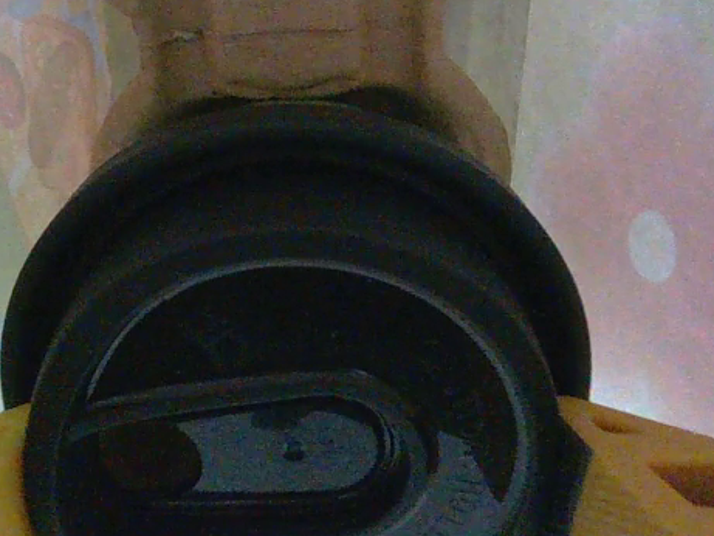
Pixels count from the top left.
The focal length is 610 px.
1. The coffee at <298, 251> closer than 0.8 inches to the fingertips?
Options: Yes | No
No
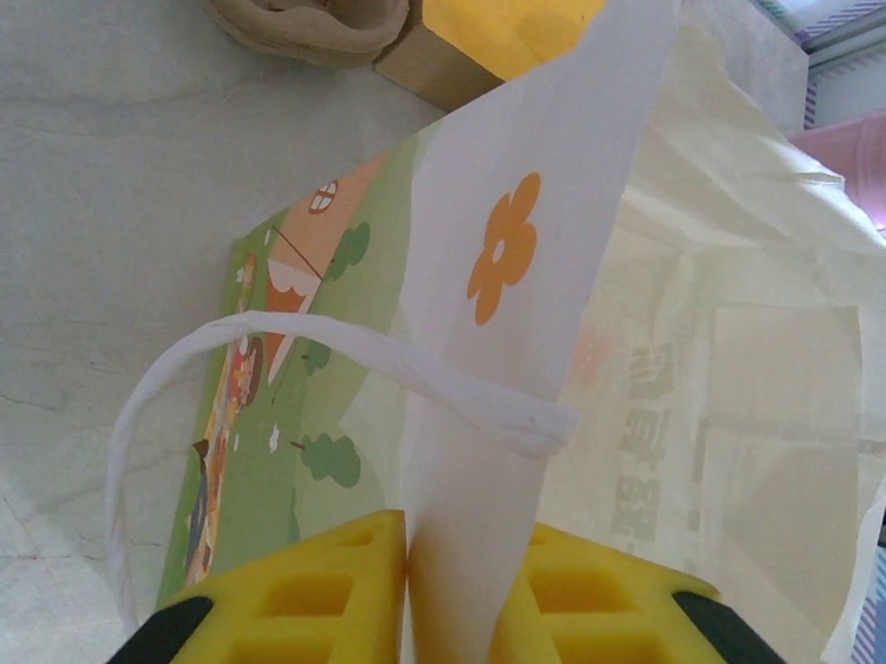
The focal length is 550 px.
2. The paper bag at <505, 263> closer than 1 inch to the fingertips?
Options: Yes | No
No
